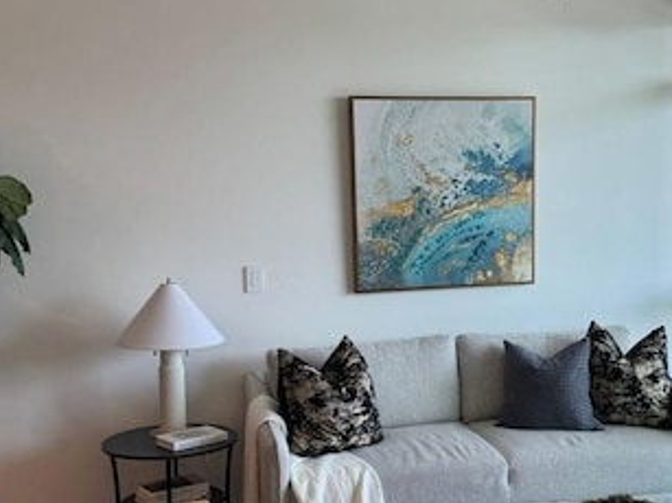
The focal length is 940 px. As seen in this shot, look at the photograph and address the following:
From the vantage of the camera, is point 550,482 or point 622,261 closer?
point 550,482

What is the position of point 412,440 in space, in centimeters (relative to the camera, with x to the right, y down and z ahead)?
(32, 80, 395)

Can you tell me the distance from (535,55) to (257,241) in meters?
1.63

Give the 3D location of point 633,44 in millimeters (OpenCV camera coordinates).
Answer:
(1512, -1052, 4727)

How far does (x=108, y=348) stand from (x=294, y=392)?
917 millimetres

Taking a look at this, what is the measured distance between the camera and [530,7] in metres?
4.61

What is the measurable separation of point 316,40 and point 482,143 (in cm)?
91

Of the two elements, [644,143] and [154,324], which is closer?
[154,324]

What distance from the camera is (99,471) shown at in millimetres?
4329

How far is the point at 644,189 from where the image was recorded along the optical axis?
4766 millimetres

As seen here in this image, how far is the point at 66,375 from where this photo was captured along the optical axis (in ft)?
14.1

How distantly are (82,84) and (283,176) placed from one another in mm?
928

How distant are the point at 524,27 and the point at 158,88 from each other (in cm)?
175

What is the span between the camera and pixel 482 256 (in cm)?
459

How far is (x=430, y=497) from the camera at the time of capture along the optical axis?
3.71m

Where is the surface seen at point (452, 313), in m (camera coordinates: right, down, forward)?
(0.57, 0.31, 4.61)

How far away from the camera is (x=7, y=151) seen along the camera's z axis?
13.8 feet

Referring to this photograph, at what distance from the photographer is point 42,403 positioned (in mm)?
4278

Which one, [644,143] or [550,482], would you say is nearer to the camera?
[550,482]

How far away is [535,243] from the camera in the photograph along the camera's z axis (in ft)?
15.3

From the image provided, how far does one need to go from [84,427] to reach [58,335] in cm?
42
